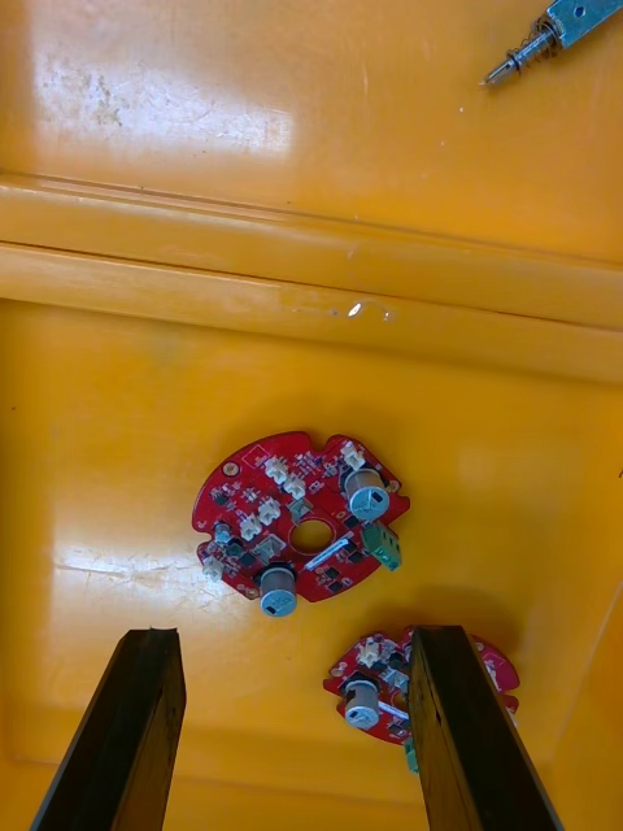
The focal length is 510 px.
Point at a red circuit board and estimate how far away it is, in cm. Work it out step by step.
Pixel: (240, 486)
Opposite edges: (194, 510), (390, 522)
Span in the image = √((390 − 194)² + (522 − 510)²) = 196 px
Actual span ≈ 8.7 cm
Distance from the camera = focal length × actual span ÷ span in the image = 510 × 8.7 ÷ 196 = 22.6 cm
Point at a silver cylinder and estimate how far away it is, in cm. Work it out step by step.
Pixel: (278, 590)
Opposite edges: (261, 592), (295, 592)
Span in the image = 295 − 261 = 34 px
Actual span ≈ 1.5 cm
Distance from the camera = focal length × actual span ÷ span in the image = 510 × 1.5 ÷ 34 = 22.5 cm
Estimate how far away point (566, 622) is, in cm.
24.8
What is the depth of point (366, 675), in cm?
24.8
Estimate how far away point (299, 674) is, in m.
0.261
